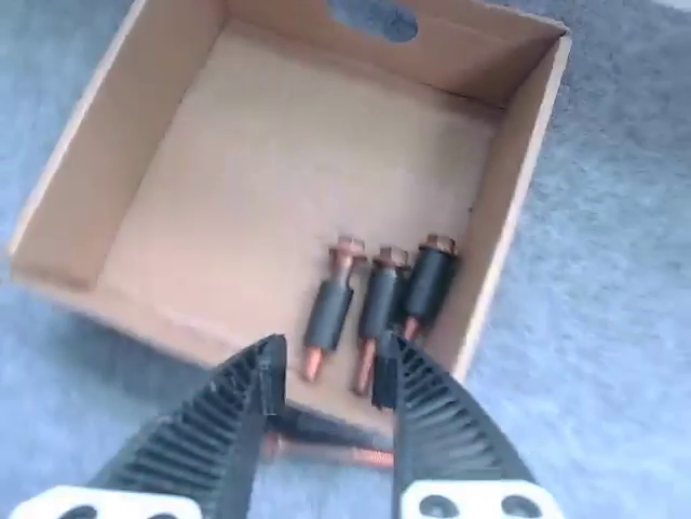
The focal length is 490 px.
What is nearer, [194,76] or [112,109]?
[112,109]

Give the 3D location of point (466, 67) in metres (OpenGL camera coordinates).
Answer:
(0.066, 0.093, -0.252)

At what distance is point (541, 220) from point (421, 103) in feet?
0.297

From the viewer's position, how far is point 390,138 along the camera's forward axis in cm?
26.7

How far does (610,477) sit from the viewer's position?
9.11 inches

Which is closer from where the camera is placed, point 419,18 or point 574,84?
point 419,18

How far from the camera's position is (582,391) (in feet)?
0.786

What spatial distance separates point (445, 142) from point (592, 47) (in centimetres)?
10.6

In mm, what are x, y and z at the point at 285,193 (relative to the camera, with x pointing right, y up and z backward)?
(-28, 30, -260)

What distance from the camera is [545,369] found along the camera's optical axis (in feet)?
0.794

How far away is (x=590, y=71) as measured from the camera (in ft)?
0.917

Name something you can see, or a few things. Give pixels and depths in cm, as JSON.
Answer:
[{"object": "black sleeve", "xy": [328, 307], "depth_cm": 23.0}, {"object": "cardboard box", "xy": [76, 207], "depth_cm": 21.7}]

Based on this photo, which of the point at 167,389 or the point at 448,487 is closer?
the point at 448,487

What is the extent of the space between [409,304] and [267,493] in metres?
0.110

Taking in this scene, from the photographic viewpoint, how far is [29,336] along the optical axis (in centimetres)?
25.8

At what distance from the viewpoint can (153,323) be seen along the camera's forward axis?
22.1 centimetres

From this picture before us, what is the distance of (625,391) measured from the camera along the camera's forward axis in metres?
0.240

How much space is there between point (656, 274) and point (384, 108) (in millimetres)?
166
